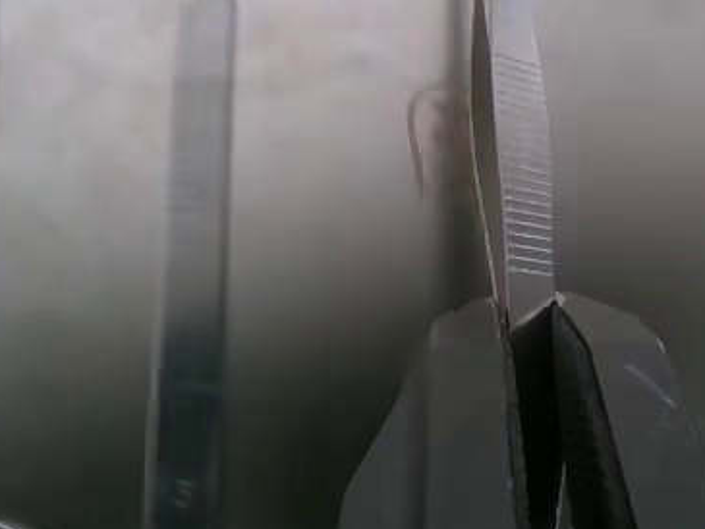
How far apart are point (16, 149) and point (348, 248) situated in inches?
2.34

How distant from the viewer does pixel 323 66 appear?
0.483ft

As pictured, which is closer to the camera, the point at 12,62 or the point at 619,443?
the point at 619,443

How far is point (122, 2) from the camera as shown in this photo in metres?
0.151

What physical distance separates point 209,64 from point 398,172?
4.2 cm

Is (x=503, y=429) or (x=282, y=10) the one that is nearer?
(x=503, y=429)

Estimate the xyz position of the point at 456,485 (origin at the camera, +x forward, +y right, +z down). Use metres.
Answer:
(0.061, 0.009, 0.018)

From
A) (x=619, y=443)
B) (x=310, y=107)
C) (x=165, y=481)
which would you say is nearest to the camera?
(x=619, y=443)

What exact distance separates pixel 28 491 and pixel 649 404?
89mm

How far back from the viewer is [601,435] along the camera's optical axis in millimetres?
66

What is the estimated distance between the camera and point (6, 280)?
0.127 meters

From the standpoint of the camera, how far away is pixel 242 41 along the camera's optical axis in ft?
0.489

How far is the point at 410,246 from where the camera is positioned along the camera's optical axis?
0.131m

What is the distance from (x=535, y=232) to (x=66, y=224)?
7.7cm

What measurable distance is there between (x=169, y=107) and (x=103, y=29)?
0.022m

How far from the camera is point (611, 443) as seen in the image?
65 millimetres

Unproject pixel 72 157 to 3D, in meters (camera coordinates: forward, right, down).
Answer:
(0.137, -0.048, -0.019)

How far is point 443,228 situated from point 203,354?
45mm

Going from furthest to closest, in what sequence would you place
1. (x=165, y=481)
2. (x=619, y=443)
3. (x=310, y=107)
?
(x=310, y=107), (x=165, y=481), (x=619, y=443)

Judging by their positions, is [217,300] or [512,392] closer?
[512,392]

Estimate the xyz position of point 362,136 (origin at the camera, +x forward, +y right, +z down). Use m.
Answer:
(0.141, 0.002, -0.024)

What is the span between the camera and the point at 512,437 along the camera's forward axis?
0.216 feet

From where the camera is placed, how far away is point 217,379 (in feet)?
0.395
